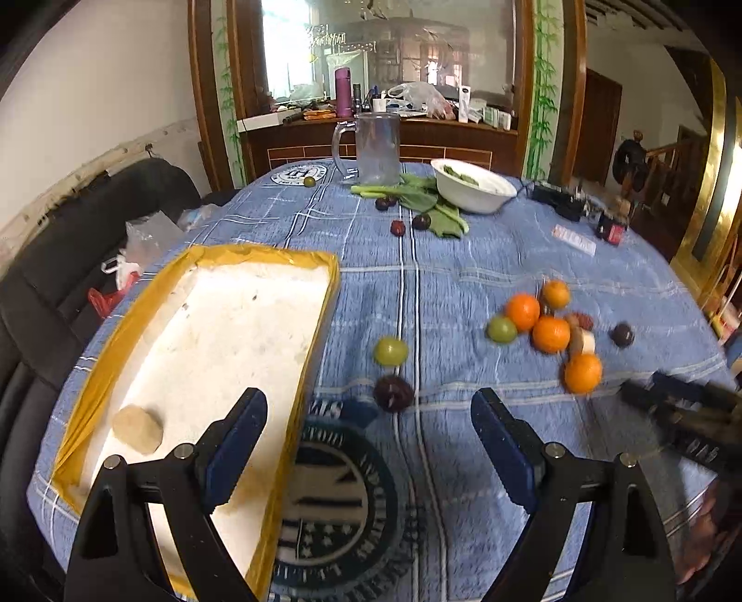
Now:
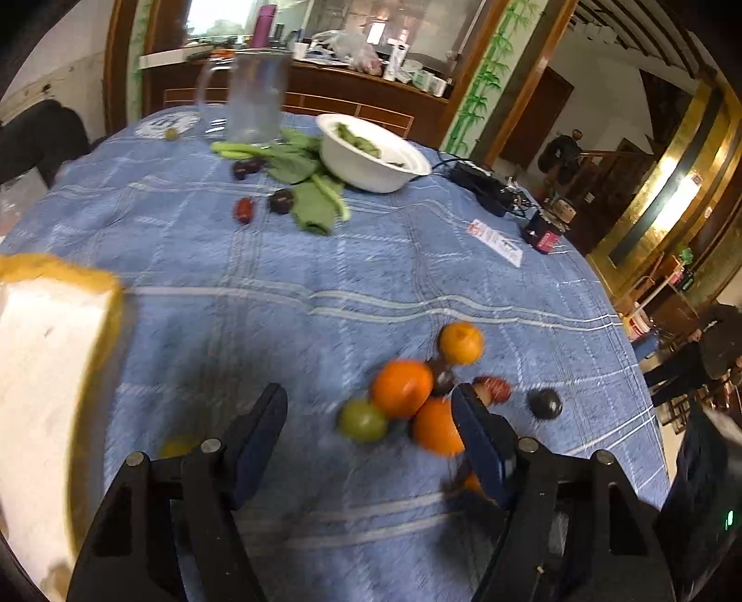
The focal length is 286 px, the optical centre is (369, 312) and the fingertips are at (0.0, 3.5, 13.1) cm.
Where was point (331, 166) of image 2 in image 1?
[448, 196]
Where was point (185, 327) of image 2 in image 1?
[379, 287]
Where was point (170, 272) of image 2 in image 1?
[359, 261]
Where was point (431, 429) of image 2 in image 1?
[545, 334]
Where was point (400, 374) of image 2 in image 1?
[521, 299]
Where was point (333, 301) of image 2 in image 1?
[471, 273]
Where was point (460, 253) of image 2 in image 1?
[548, 247]
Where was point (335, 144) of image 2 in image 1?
[448, 180]
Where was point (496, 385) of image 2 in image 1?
[583, 319]
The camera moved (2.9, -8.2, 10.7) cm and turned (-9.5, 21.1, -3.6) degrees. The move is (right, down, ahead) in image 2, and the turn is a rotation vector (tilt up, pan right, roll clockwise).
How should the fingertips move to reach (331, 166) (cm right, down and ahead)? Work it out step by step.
Match in image 1: (448, 196)
Lens distortion: too large to triangulate
Depth by eye ≈ 29.2 cm
Right of the camera ≈ -4.3 cm
Down from the camera ≈ -16.6 cm
From the fingertips = (right, down, depth) - fingertips = (-4.3, -16.6, 29.2) - (0.0, 3.5, 13.1) = (-4.3, -20.1, 16.1) cm
Between the fingers? no
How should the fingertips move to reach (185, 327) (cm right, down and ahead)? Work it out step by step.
Match in image 1: (379, 287)
Lens distortion: large, but it has little effect on this depth
Without the rotation = (379, 287) rotated by (9.5, -21.1, 3.6) degrees = (272, 232)
Parallax in y = 232 - 327 = -95 px
Pixels from centre = 232 - 312 = -80 px
Depth = (focal length * move down - pixels from centre * move ahead) / parallax = (286 * (-8.2) - (-80) * 10.7) / (-95) = (-2345.2 - (-856)) / (-95) = -1489.2 / (-95) = 15.7 cm
Right of the camera ≈ -11.9 cm
Down from the camera ≈ 1.0 cm
From the fingertips = (right, down, depth) - fingertips = (-11.9, 1.0, 15.7) - (0.0, 3.5, 13.1) = (-11.9, -2.5, 2.6) cm
Between the fingers? no
